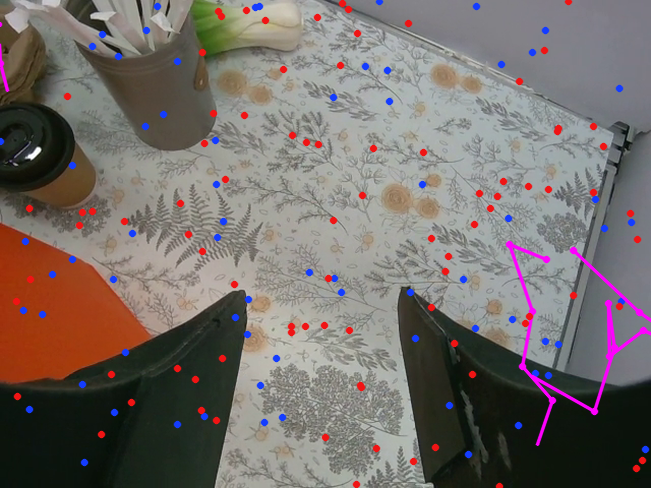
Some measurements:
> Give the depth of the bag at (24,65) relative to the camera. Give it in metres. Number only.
0.433
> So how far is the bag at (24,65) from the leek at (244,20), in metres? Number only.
0.249
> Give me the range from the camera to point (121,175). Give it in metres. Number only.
0.472
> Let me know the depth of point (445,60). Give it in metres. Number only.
0.563
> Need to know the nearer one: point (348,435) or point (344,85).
point (348,435)
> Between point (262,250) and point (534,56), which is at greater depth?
point (534,56)
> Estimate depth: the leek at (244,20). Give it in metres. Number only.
0.488
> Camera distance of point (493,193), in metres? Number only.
0.513
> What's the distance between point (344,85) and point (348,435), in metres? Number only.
0.432
